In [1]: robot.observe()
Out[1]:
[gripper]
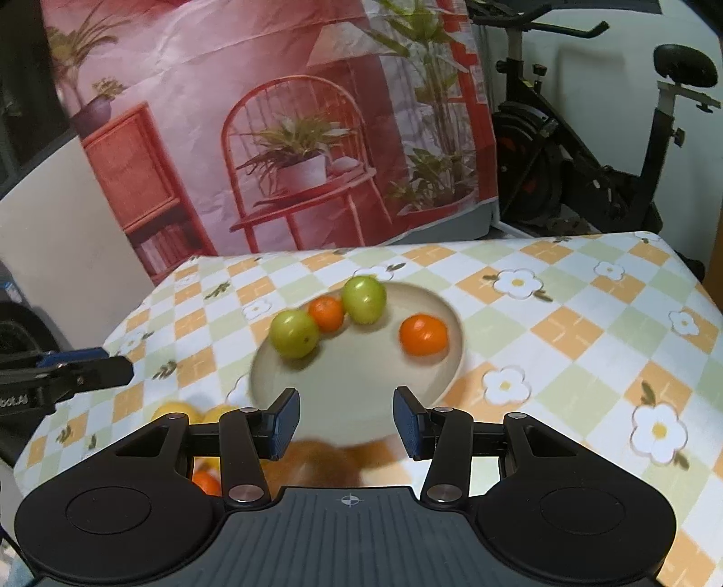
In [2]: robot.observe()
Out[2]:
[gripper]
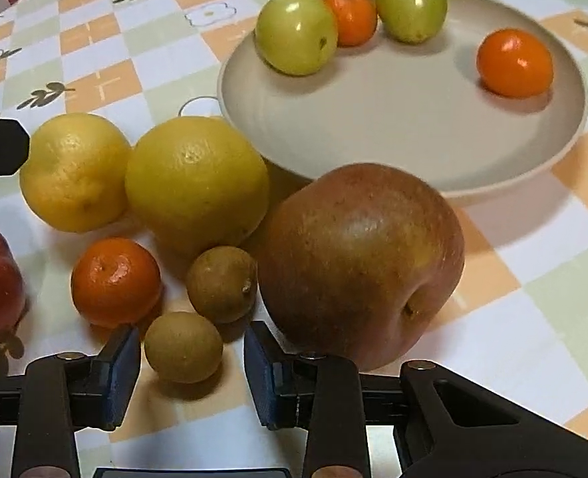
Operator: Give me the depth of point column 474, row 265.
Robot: It's 19.3 cm away.
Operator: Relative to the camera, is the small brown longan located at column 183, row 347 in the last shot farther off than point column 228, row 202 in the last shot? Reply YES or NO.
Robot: NO.
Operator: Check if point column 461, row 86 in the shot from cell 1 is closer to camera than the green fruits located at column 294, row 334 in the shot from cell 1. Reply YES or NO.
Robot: NO.
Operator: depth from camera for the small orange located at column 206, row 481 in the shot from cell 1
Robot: 22.0 cm from the camera.
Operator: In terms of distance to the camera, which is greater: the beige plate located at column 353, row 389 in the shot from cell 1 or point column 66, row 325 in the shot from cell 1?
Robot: I think point column 66, row 325 in the shot from cell 1.
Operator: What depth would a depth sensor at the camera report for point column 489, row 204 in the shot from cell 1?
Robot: 119.2 cm or so.
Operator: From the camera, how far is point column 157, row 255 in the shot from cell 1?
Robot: Around 82.3 cm.
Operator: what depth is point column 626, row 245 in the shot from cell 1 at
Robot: It's roughly 33.1 cm from the lens.
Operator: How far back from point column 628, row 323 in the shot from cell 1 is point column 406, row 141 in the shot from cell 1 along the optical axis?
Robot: 70.5 cm, approximately.
